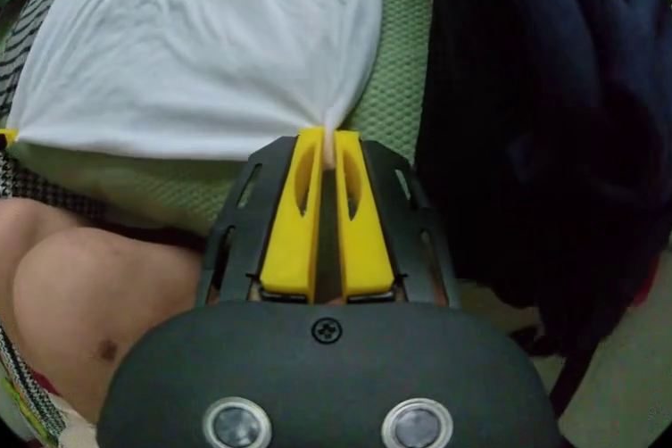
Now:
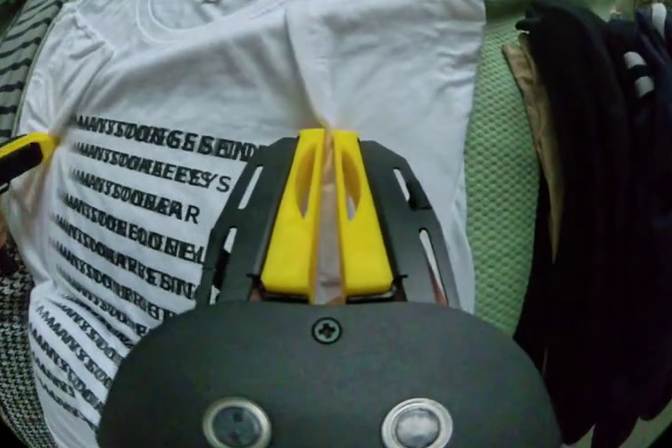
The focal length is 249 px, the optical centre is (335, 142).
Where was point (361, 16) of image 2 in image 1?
out of view
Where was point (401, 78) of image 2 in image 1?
out of view
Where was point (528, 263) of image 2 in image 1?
[424, 75]
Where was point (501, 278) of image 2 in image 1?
[389, 84]
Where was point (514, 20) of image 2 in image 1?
out of view
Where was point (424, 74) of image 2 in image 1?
out of view
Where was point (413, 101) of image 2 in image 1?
out of view
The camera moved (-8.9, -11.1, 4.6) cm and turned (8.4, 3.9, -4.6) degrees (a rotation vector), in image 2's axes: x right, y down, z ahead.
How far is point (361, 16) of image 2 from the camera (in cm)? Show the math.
In image 1: out of view, so can't triangulate
Depth by eye ≈ 19.9 cm
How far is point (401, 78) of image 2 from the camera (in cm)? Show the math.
In image 1: out of view, so can't triangulate
Depth by eye ≈ 18.4 cm
